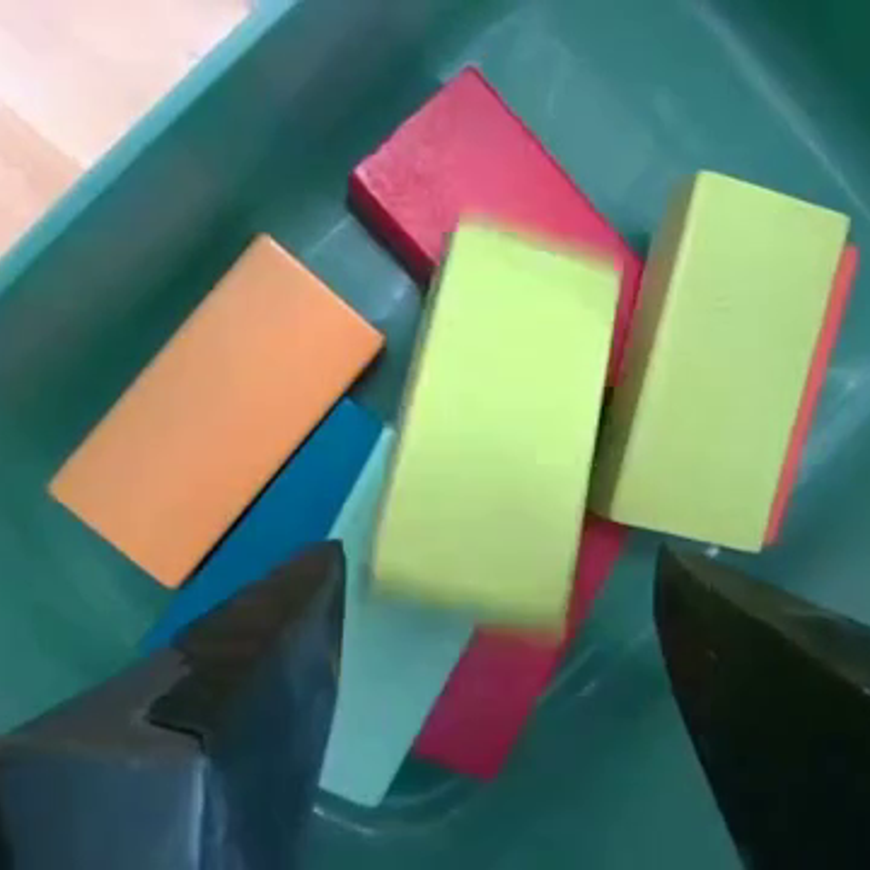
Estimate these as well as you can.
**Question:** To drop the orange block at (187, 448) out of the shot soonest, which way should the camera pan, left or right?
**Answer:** Right

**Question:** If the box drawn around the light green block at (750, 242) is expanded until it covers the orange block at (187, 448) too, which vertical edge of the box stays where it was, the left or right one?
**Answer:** Right

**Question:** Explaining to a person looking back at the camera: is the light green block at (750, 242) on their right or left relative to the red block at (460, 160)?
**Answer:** Left

